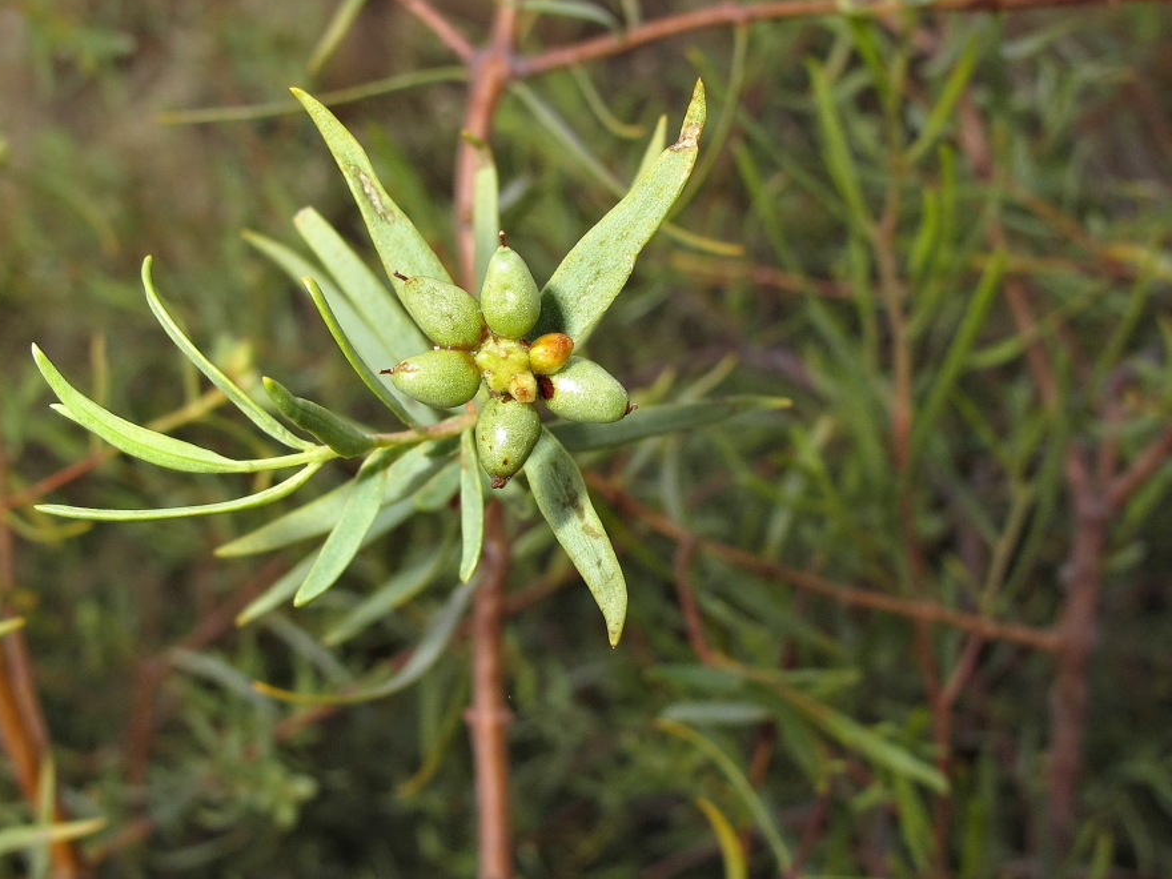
the narrow lanceolate leaf at pixel (195,510) vs the slender branch at pixel (831,586) closest: the narrow lanceolate leaf
Euclidean the cluster of green fruit at pixel (501,361)–the olive green leaf at pixel (148,437): 23 millimeters
the point at (593,289) → the narrow lanceolate leaf at pixel (195,510) length: 31 millimeters
the cluster of green fruit at pixel (501,361) camera depth: 108 millimeters
distance the slender branch at pixel (831,586) to the green fruit at pixel (509,294): 91 millimeters
sensor-to-green fruit at pixel (509,294) distance: 106 millimeters
